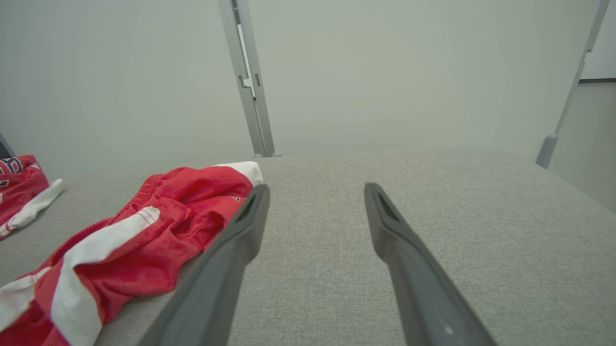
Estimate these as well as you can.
Prompt: Pick the farther one: the surface at (285, 320) or the surface at (438, 298).
A) the surface at (438, 298)
B) the surface at (285, 320)
Response: B

Prompt: From the camera, how far is the surface at (218, 149)?
A) 46.7 centimeters
B) 26.2 centimeters
C) 148.8 centimeters
D) 83.4 centimeters
Response: D

Prompt: Does the surface at (191, 35) fall at a range of less than 200 centimeters from the camera?
A) Yes
B) No
Response: A

Prompt: The surface at (213, 107) is it farther from camera than the surface at (341, 156)?
A) Yes
B) No
Response: A

Prompt: How far off is the surface at (213, 107) from the surface at (218, 149)?
A) 23.1 centimeters
B) 9.4 centimeters
C) 14.7 centimeters
Response: C

Prompt: Estimate how far the surface at (341, 156) lies from the surface at (78, 40) in the physical scene.
A) 189.8 centimeters
B) 87.9 centimeters
Response: B

